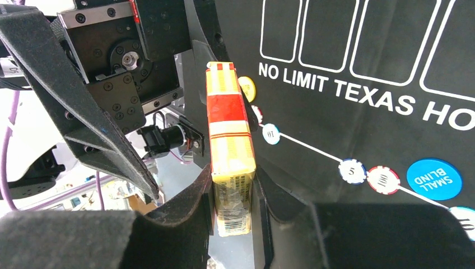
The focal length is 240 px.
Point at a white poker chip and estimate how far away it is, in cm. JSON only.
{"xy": [383, 179], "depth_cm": 32.1}
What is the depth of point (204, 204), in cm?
10.2
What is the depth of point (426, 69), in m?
0.25
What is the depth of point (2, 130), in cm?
30.2
